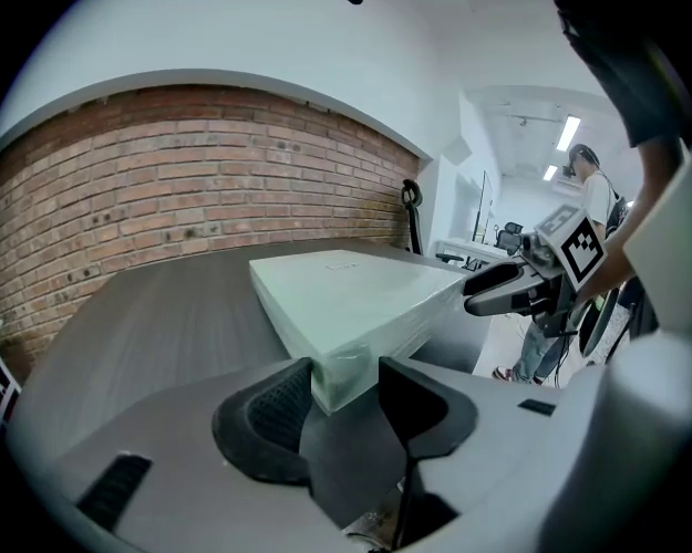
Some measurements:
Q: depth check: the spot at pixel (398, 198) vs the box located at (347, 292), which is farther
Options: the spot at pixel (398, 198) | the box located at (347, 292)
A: the spot at pixel (398, 198)
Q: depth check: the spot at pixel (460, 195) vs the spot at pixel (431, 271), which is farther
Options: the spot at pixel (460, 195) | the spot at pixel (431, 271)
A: the spot at pixel (460, 195)
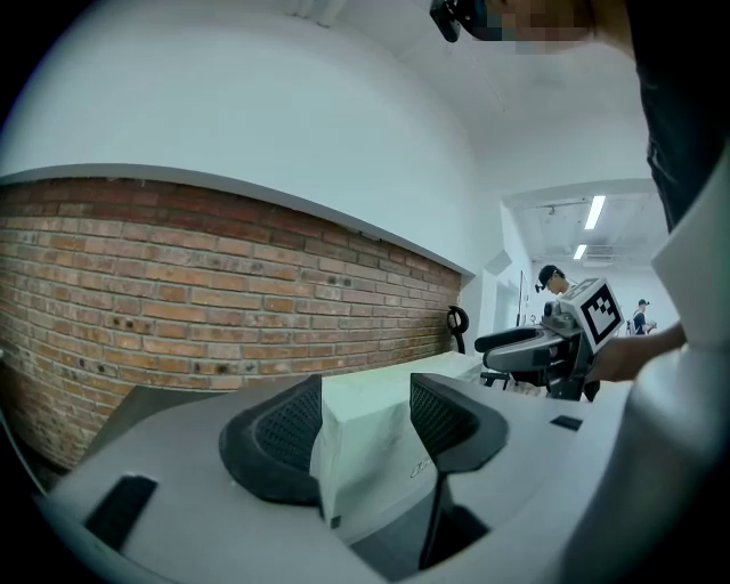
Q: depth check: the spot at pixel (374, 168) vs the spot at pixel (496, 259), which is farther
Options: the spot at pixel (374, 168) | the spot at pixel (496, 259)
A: the spot at pixel (496, 259)
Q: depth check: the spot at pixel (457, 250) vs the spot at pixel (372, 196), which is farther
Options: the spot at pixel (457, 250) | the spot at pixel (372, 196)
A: the spot at pixel (457, 250)
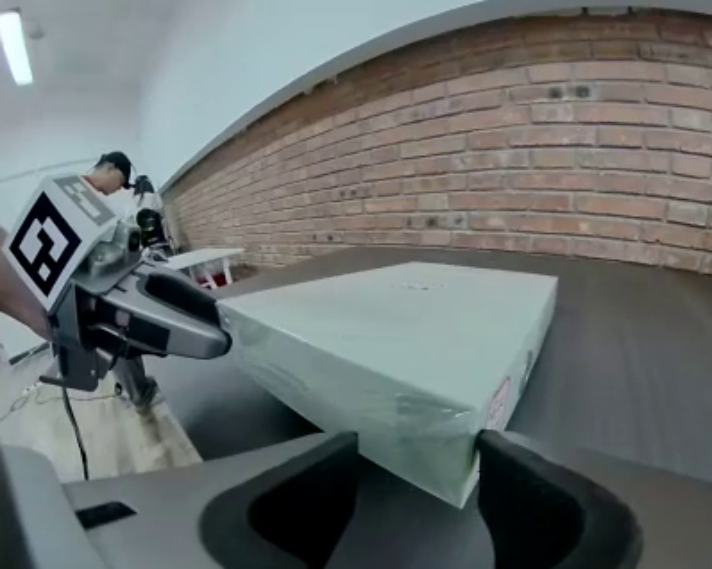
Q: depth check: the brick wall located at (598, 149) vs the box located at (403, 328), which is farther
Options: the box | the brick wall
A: the brick wall
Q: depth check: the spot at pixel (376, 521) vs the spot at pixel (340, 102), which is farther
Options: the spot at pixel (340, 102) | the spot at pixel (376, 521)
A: the spot at pixel (340, 102)
